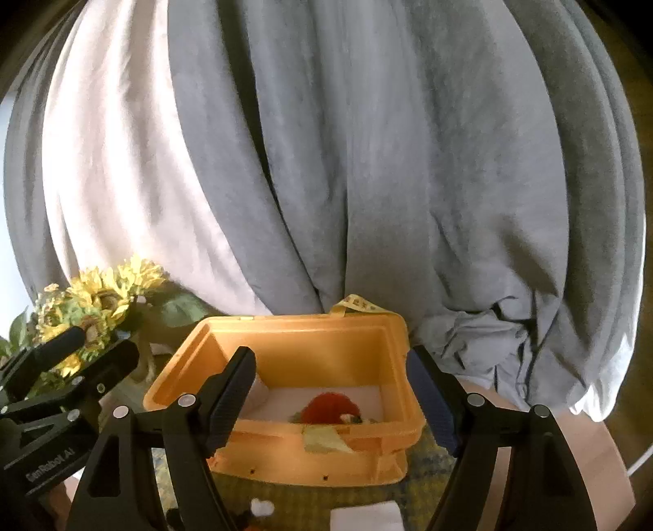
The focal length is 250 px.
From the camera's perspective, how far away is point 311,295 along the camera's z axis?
375mm

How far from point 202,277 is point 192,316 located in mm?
73

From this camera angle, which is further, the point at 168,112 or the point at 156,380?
the point at 168,112

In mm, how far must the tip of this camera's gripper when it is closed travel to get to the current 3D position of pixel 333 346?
224

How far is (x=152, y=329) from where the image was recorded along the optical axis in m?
0.327

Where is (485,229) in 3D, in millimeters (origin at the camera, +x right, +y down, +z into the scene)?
(197, -65, 271)

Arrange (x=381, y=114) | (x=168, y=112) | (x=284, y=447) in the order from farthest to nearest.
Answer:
(x=168, y=112), (x=381, y=114), (x=284, y=447)

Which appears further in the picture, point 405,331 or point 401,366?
point 405,331

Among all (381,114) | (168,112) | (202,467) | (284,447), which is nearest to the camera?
(202,467)

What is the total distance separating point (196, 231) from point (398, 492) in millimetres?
493

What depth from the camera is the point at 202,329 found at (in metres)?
0.334

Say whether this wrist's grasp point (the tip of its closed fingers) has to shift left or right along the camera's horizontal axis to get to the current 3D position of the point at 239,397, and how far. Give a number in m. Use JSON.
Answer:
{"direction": "left", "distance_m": 0.036}

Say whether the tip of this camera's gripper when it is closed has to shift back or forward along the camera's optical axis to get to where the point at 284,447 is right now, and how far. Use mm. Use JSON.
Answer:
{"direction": "forward", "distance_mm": 60}

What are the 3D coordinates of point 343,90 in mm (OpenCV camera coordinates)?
(15, -222, 232)

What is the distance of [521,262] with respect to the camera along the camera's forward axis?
0.270m

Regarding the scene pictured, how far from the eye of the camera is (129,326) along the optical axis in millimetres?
295

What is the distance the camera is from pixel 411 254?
313 mm

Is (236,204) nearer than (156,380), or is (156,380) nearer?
(156,380)

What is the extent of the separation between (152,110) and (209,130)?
0.184 meters

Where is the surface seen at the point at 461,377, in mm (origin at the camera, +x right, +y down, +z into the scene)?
(228, 168, 372)

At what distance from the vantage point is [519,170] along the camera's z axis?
0.199 m

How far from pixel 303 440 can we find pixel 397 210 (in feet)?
0.847

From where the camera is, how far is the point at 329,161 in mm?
290

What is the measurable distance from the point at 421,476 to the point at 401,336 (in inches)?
7.42

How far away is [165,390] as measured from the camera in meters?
0.224

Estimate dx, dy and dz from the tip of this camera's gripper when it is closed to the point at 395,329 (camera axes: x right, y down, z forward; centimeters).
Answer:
(8.1, 2.5, 17.9)

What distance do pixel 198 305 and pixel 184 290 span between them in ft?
0.136
